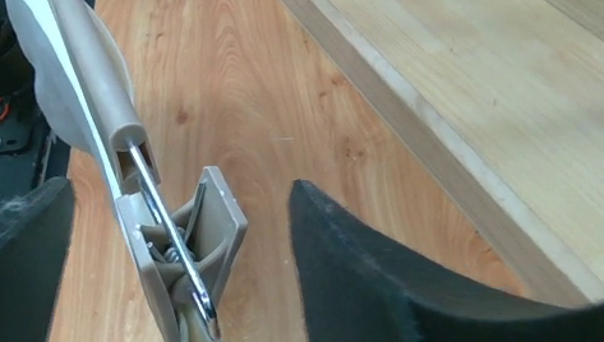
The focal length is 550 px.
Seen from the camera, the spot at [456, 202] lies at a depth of 0.475 meters.
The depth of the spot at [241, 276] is 0.450 meters.
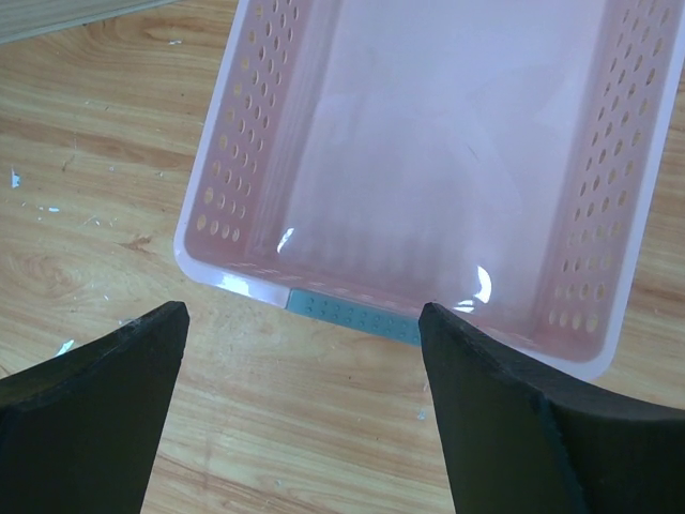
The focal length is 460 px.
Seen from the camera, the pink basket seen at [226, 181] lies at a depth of 0.256 meters.
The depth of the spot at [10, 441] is 0.064 meters.
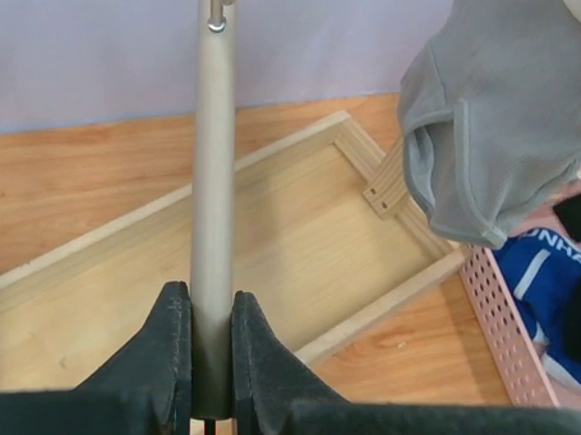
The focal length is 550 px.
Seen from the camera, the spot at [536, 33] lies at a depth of 0.281 meters.
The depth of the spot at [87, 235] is 0.564 meters.
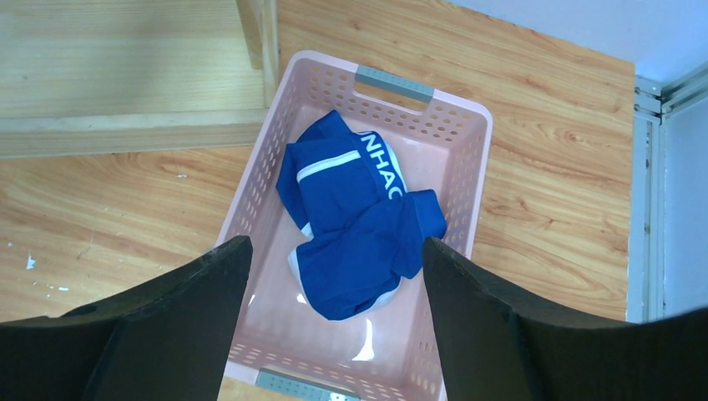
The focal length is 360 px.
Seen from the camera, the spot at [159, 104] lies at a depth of 0.400 meters.
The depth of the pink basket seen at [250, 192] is 0.327 meters.
